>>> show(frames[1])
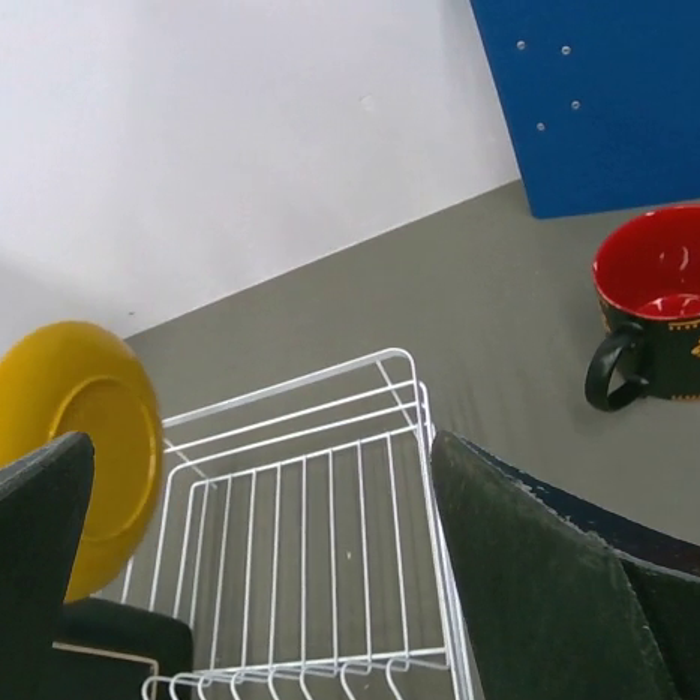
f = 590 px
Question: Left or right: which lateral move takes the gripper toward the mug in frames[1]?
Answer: Right.

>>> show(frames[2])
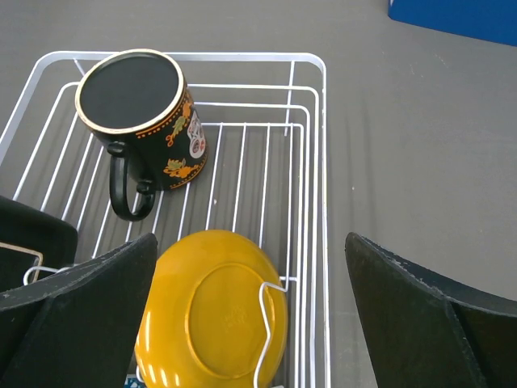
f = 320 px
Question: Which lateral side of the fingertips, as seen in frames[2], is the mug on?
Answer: Left.

